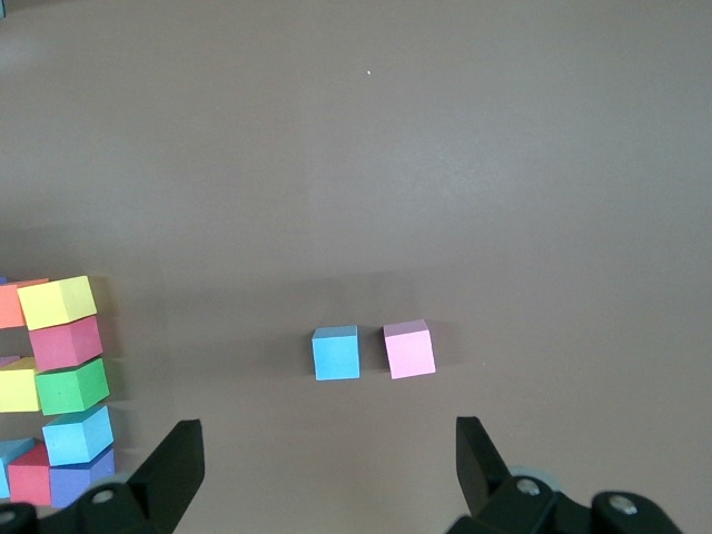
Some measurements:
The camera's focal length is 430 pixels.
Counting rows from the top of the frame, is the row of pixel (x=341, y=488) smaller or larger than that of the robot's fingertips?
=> larger
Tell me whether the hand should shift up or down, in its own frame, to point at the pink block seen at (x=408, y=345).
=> down
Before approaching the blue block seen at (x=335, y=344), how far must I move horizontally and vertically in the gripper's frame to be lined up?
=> left 0.7 in, down 3.6 in
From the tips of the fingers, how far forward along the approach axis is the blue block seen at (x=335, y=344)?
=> 16.4 in
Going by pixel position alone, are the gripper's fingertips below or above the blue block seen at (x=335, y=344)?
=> below
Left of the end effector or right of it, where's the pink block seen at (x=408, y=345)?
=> right
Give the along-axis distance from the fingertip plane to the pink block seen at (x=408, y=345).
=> 16.2 in
